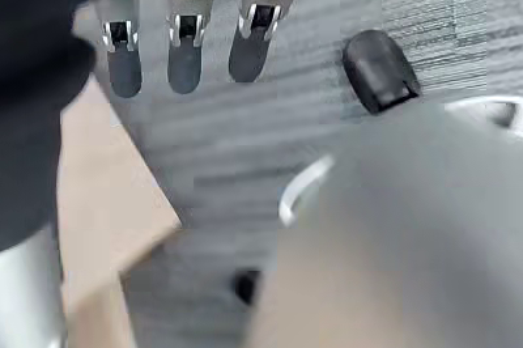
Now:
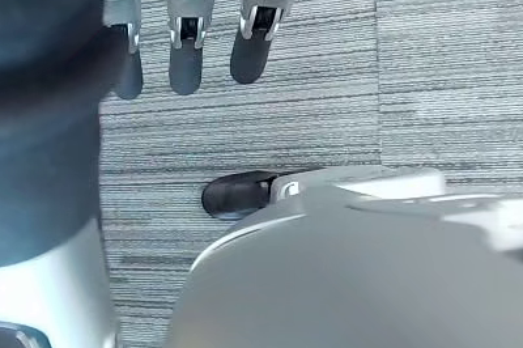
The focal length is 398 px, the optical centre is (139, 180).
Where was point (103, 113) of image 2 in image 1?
[155, 45]
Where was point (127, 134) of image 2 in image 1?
hidden
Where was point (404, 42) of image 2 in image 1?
out of view
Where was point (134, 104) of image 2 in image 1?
hidden
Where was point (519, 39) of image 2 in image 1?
out of view
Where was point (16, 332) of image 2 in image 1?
on the gripper
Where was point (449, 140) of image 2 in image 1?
out of view
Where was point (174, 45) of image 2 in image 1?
on the gripper
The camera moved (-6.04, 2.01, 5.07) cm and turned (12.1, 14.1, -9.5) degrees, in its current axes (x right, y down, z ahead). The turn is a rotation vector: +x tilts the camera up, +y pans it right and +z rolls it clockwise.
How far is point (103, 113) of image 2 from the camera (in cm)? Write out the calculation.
Match in image 1: (155, 45)
Lens distortion: small
Without the rotation = (155, 45) rotated by (-12.1, -14.1, 9.5) degrees = (72, 129)
Disparity in x = 72 - 103 = -31 px
Pixels from centre = 72 - 139 = -67 px
Depth = (focal length * move right - pixels from centre * move ahead) / disparity = (398 * (-6.04) - (-67) * 5.07) / (-31) = (-2403.92 - (-339.69)) / (-31) = -2064.23 / (-31) = 66.6 cm
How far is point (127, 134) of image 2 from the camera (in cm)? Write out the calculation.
Match in image 1: hidden, so can't triangulate
Depth: about 65.2 cm
